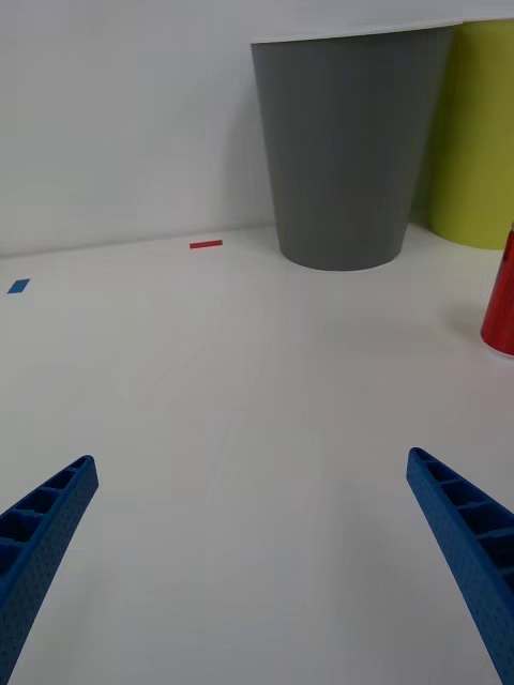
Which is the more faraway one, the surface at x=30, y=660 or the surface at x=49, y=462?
The surface at x=49, y=462
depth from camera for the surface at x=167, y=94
Roughly 508 mm
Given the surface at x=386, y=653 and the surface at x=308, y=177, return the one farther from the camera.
The surface at x=308, y=177
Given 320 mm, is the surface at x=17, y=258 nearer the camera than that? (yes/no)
No
